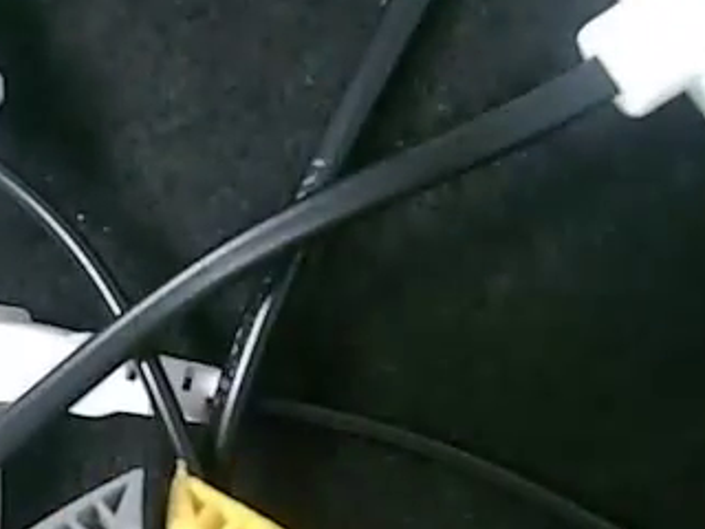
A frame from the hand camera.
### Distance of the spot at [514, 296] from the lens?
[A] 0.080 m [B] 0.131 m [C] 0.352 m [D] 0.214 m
B

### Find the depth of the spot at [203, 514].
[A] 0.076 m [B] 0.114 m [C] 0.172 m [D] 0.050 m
B

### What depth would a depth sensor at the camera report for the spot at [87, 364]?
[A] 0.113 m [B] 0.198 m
A

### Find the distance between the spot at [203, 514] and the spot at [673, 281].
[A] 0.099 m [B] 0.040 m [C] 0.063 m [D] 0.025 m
C

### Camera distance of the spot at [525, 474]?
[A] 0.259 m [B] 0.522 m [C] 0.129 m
C

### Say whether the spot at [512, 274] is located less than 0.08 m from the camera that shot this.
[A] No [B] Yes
A

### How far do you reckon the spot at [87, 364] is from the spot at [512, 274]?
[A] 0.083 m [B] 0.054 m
B

